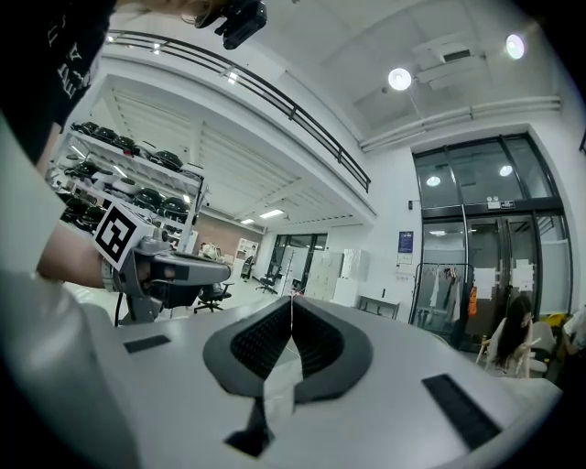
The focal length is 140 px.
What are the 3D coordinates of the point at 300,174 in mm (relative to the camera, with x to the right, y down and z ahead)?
(114, -836, 1993)

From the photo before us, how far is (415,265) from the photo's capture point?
2.066 meters

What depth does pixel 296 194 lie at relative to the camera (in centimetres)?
311.0

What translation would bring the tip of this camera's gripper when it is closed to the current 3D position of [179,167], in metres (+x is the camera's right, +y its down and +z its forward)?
(-1.166, -0.706, 1.020)

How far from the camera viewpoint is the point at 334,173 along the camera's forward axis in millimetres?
2134

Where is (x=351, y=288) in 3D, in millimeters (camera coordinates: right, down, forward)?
(1137, 1137, 2487)

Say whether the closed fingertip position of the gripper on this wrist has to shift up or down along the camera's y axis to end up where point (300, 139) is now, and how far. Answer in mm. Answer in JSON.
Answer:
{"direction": "up", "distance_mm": 1234}

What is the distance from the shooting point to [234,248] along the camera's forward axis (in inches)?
245.54

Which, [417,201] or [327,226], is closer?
[417,201]

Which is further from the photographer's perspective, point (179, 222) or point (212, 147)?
point (212, 147)

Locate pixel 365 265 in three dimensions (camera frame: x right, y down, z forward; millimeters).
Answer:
(1586, 765, 2778)

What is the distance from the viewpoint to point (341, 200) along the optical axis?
92.45 inches

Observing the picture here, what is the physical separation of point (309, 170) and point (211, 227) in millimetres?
5583

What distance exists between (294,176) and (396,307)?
2996 mm

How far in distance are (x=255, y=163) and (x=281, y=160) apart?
75.0 centimetres

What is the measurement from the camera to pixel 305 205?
359.3 cm

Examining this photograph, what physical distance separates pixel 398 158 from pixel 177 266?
4419 millimetres

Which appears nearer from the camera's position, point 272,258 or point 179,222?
point 179,222

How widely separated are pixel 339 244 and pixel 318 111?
11.011 feet

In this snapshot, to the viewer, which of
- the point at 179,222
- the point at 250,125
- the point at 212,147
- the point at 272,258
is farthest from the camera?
the point at 272,258

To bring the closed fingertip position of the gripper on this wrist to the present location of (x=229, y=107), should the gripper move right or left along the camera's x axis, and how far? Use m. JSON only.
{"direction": "left", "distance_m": 0.709}

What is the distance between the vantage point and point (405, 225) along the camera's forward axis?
2431mm

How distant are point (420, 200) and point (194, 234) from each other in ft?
25.143

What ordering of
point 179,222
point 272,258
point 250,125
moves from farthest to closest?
1. point 272,258
2. point 250,125
3. point 179,222

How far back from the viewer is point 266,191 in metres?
3.346

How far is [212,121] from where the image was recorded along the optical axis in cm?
126.2

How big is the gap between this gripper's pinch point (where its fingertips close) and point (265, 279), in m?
5.599
